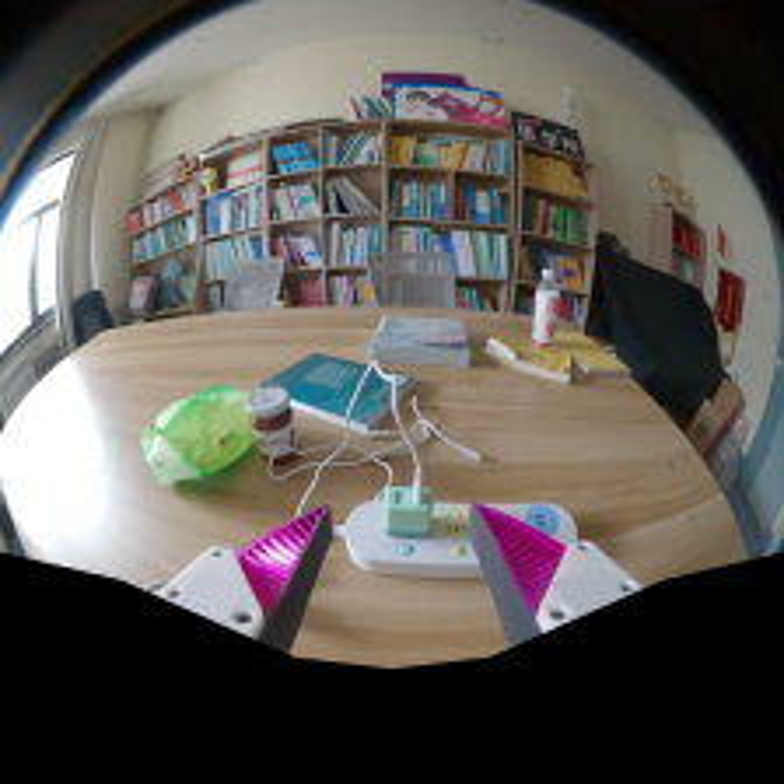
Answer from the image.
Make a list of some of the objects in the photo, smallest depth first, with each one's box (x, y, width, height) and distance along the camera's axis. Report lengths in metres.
white power strip: [536, 539, 104, 91]; 0.069 m
white power strip: [154, 546, 112, 91]; 0.069 m
white power strip: [346, 500, 232, 78]; 0.244 m
green charger: [385, 486, 49, 50]; 0.245 m
brown jar: [248, 388, 50, 78]; 0.344 m
green plastic bag: [140, 385, 116, 98]; 0.354 m
teal book: [259, 354, 157, 80]; 0.523 m
yellow book: [486, 336, 84, 49]; 0.641 m
plastic bottle: [532, 270, 28, 76]; 0.643 m
gray book: [368, 315, 104, 53]; 0.662 m
yellow book: [553, 332, 77, 42]; 0.667 m
wooden bookshelf: [511, 140, 87, 189]; 1.461 m
gray mesh chair: [368, 252, 87, 56]; 1.468 m
wooden bookshelf: [192, 119, 326, 193]; 1.650 m
yellow book: [560, 256, 24, 34]; 1.761 m
gray mesh chair: [224, 256, 60, 56]; 1.835 m

